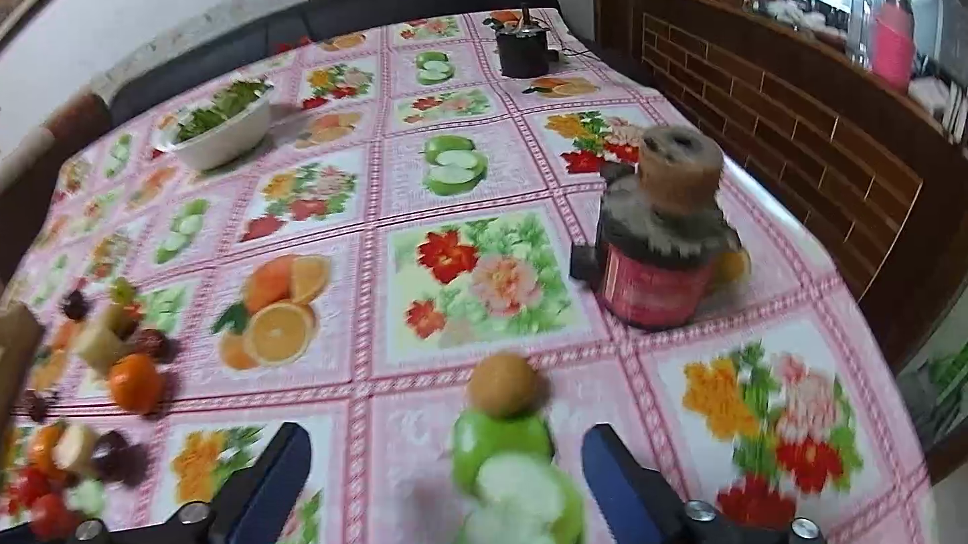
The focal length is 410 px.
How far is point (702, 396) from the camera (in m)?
0.15
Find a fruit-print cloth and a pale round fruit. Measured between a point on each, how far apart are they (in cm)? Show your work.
Fruit-print cloth: pixel (768, 407), depth ≈ 14.3 cm
Pale round fruit: pixel (503, 383), depth ≈ 15.8 cm
Offset across the image ≈ 12.6 cm
Depth offset = 15.8 - 14.3 = 1.5 cm
Total distance = sqrt(offset across the image^2 + depth offset^2) = sqrt(12.6^2 + 1.5^2) = 12.7 cm
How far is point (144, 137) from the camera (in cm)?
45.2
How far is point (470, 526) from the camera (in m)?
0.14
